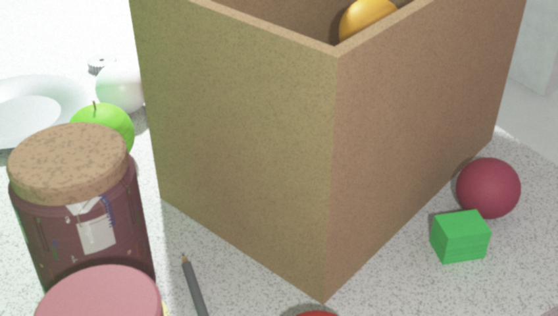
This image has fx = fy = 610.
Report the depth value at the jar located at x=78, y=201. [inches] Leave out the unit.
15.4
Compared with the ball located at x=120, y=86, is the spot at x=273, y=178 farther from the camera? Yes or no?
No
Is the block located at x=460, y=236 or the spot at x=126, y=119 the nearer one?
block located at x=460, y=236
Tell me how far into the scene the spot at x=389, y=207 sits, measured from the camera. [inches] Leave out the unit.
20.1
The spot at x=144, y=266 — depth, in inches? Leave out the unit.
18.2
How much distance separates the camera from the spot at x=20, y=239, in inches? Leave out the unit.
21.5
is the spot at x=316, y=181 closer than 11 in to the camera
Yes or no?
No
